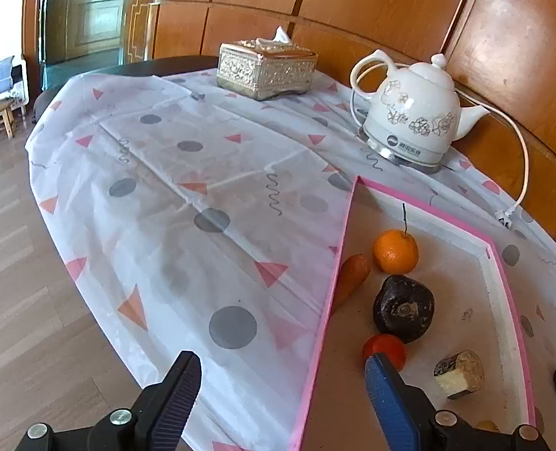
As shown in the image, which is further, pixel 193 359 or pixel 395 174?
pixel 395 174

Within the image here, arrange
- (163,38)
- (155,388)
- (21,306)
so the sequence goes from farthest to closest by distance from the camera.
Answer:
(163,38), (21,306), (155,388)

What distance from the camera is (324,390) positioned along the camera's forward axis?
0.538 feet

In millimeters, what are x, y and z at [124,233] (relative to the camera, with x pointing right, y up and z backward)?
(-128, -3, -232)

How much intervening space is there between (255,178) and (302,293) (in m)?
0.151

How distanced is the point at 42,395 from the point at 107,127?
2.104ft

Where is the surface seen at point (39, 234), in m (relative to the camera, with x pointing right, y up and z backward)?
(-0.835, 0.009, -0.837)

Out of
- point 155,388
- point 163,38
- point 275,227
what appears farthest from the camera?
point 163,38

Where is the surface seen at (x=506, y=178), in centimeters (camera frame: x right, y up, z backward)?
(43.2, 11.0, -46.2)

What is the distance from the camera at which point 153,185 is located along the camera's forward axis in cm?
27.8

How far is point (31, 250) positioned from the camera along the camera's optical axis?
2.560 feet

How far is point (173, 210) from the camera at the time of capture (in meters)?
0.257

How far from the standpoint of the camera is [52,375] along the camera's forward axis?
0.535 meters

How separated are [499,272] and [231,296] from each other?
0.908 ft

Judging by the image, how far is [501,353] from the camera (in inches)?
8.27

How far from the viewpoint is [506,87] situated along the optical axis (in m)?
0.401

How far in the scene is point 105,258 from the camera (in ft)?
0.733

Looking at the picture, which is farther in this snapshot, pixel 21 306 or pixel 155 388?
pixel 21 306

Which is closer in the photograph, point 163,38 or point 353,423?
point 353,423

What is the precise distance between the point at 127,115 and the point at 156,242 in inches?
10.84

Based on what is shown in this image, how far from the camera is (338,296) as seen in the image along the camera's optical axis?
210mm

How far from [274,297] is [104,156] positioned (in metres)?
0.256

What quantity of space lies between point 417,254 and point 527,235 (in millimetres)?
384
